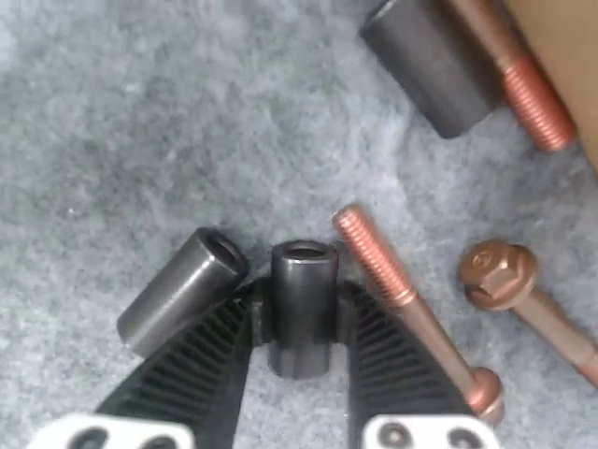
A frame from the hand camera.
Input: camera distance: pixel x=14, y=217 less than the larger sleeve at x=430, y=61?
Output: No
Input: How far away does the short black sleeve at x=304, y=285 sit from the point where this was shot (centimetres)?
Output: About 10.8cm
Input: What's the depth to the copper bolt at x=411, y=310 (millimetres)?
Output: About 121mm
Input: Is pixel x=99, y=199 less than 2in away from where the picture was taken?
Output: No
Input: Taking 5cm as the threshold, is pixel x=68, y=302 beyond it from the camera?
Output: Yes
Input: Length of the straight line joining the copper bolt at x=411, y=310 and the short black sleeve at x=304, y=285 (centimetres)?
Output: About 3.5cm
